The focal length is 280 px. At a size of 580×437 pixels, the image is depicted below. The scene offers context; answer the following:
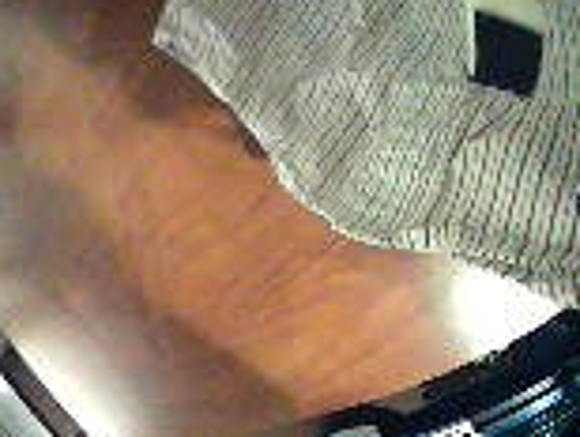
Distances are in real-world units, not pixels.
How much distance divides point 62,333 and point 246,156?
340 mm

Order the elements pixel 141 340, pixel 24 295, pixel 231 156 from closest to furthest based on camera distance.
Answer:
pixel 231 156 → pixel 141 340 → pixel 24 295

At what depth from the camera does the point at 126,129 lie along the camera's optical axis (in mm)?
202

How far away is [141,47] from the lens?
187 millimetres

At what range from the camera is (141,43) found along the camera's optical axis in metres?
0.186

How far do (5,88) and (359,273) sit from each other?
0.407 meters

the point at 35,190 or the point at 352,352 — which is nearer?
the point at 352,352

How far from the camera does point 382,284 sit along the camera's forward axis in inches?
7.62

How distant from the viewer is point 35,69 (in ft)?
0.664

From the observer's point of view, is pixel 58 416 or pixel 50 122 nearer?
pixel 50 122

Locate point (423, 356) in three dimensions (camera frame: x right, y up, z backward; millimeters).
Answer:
(108, -97, -197)

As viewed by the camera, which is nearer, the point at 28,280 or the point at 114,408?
the point at 28,280

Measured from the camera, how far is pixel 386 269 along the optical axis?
191mm

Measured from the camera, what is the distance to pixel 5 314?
0.301 meters

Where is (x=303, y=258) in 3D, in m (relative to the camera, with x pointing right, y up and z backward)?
(0.010, -0.027, -0.200)

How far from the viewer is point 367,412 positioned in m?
1.014

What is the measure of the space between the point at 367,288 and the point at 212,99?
0.543 ft

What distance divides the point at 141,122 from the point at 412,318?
0.809ft

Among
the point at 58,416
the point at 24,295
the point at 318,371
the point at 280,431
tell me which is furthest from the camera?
the point at 58,416

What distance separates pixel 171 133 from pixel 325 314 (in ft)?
0.575

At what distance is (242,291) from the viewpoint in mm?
213

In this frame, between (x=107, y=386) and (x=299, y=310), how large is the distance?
30.0 cm

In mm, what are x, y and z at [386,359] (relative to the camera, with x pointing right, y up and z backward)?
(80, -104, -203)
